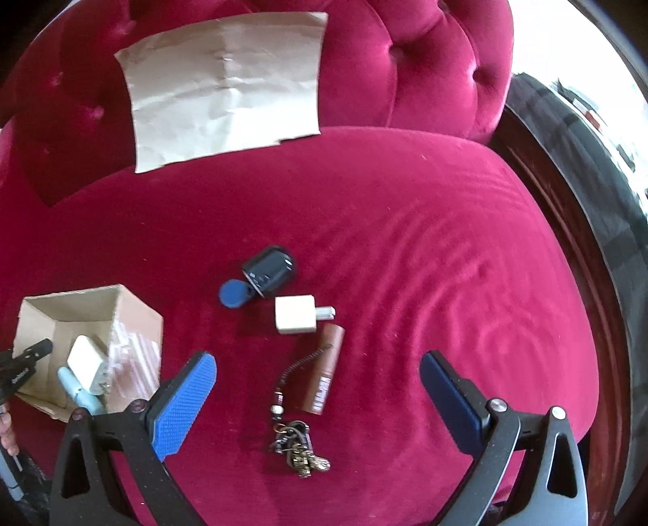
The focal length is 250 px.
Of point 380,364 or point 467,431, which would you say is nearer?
point 467,431

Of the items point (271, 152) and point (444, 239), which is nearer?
point (444, 239)

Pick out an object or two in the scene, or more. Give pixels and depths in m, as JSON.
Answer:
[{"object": "dark case", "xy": [269, 268], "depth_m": 0.197}, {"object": "brown tube", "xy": [324, 370], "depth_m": 0.183}, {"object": "white plug", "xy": [295, 314], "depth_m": 0.189}, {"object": "red sofa cushion", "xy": [405, 242], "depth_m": 0.252}]

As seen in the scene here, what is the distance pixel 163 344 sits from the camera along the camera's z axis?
0.646 feet

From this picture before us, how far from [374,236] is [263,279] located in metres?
0.126

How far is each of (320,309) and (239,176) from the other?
0.694 ft

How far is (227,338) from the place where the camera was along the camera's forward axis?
0.204 meters

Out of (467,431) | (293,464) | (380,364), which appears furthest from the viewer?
(380,364)

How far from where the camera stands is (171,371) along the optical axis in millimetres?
186

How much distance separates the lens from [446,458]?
161 millimetres

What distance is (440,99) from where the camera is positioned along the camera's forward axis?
33.0 cm

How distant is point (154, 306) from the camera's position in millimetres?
211

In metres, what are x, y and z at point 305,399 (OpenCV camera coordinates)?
(-0.012, 0.092, 0.178)

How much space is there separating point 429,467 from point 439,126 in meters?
0.532

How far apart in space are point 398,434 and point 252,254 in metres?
0.215

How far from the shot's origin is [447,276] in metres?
0.239

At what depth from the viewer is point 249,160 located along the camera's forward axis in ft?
1.003

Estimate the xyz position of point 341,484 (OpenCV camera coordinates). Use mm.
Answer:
(17, 166, 153)
